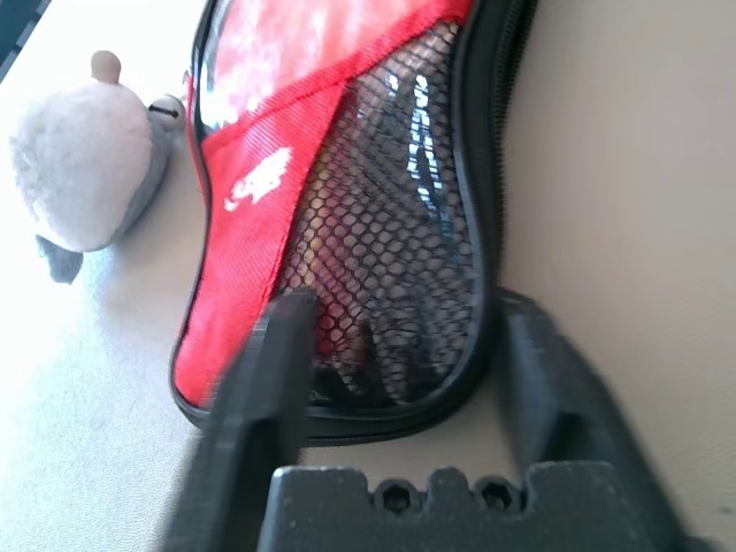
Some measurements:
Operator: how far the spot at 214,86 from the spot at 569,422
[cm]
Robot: 16.1 cm
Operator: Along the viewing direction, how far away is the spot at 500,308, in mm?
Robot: 90 mm
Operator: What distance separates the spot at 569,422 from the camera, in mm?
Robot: 67 mm
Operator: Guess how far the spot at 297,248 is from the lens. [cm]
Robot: 11.3 cm
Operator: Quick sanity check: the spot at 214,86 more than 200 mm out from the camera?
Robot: No
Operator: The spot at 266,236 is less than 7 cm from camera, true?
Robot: No
